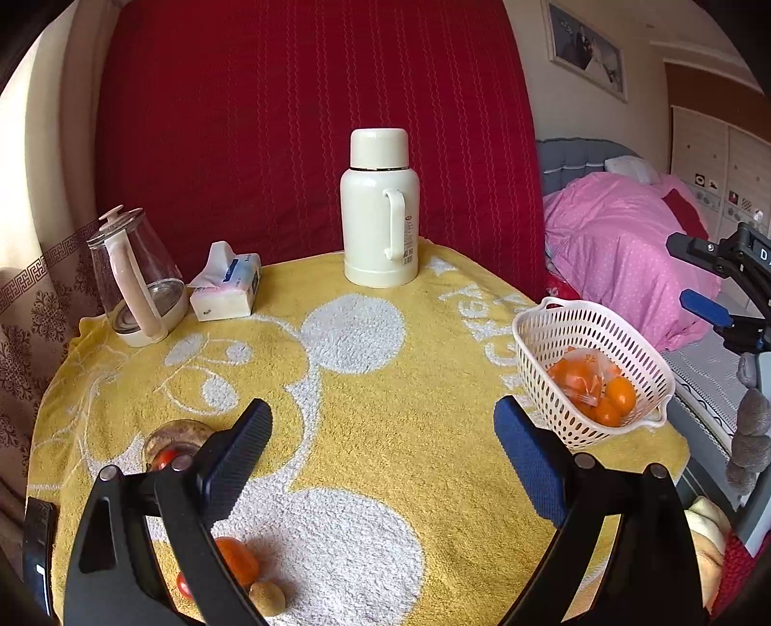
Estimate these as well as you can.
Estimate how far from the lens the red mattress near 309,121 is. approx. 77.2 centimetres
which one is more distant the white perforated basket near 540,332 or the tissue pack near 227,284 the tissue pack
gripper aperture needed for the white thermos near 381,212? approx. 11.8 centimetres
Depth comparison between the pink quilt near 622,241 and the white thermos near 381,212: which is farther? the pink quilt
